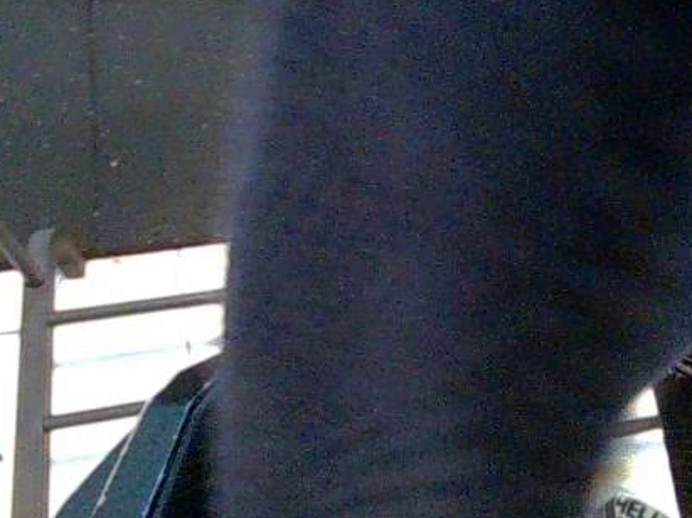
Camera distance of point (388, 379) in centimeters?
Answer:
6.7cm
Camera distance of point (90, 22) in centimeters?
Answer:
111.9cm
Camera distance of point (244, 512) in centimeters?
Answer:
7.6cm
Camera distance of point (270, 401) in centimeters?
Answer:
7.2cm
Camera distance of point (204, 515) in centimeters?
Answer:
8.3cm
Camera distance of point (344, 389) in centimeters?
Answer:
6.9cm
